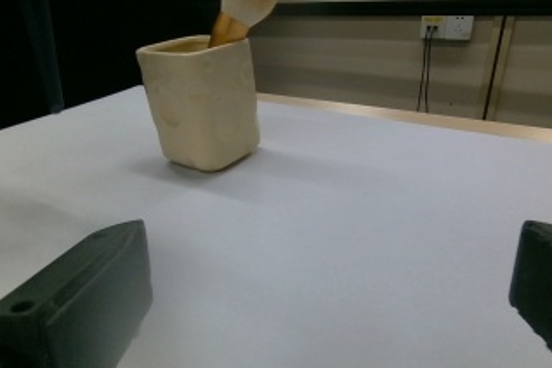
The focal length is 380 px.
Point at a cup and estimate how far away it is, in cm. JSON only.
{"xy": [198, 78], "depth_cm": 30.3}
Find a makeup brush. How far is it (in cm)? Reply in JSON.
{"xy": [236, 25], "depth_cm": 32.2}
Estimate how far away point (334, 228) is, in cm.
26.9
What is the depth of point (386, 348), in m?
0.182
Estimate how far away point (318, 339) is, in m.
0.189
